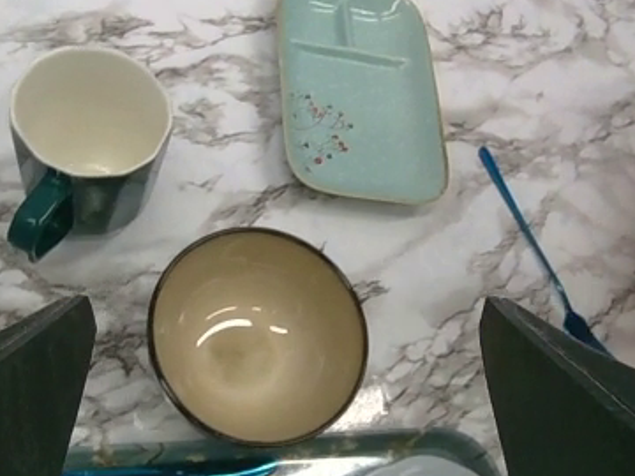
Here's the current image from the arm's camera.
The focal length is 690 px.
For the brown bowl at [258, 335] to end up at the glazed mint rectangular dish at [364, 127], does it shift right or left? right
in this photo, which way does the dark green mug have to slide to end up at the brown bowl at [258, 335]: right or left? right
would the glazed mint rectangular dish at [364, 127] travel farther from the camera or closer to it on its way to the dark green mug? closer
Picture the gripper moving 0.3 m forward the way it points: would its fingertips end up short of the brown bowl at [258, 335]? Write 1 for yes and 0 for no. 0
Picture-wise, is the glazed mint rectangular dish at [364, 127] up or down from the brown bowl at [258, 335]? up
